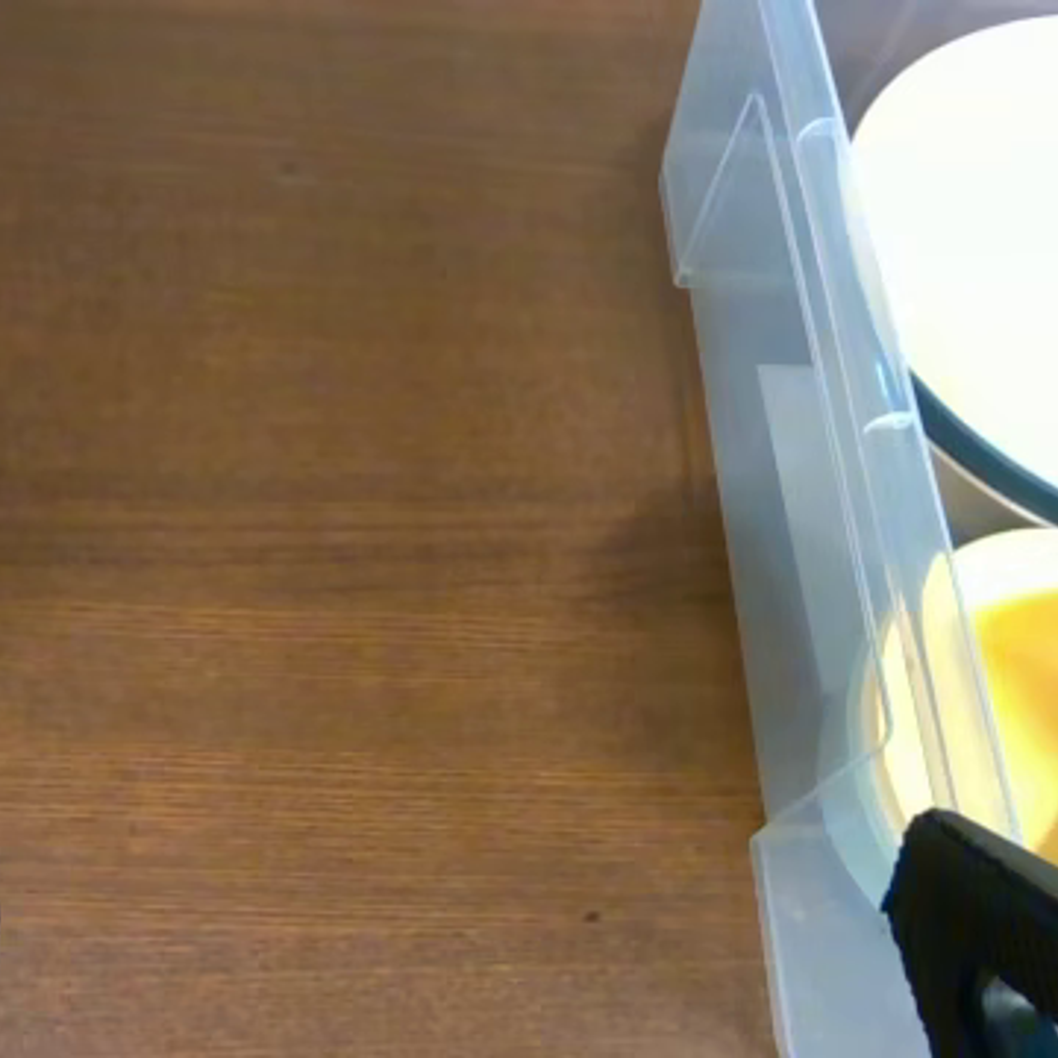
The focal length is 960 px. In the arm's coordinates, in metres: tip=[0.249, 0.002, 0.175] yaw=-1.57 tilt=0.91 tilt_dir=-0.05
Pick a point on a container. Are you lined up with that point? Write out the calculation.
Container: pixel (847, 603)
Where the gripper would land if lowered straight down: (392, 947)
Offset right in the image ≈ 0.096 m
Offset up in the image ≈ 0.067 m
Image right, in the arm's axes = (cos(yaw), sin(yaw)) = (cos(-1.57), sin(-1.57)) = (0.001, -1.000)
Image up, in the arm's axes = (-sin(yaw), cos(yaw)) = (1.000, 0.001)
Move = offset right * image right + offset up * image up = 0.096 * (0.001, -1.000) + 0.067 * (1.000, 0.001) = (0.067, -0.096) m
Goal = tip + move = (0.249, 0.002) + (0.067, -0.096) = (0.316, -0.094) m
Length of the move = sqrt(0.067^2 + (-0.096)^2) = 0.117 m
Lined up (within 0.02 m)? 0.117 >= 0.02, so no
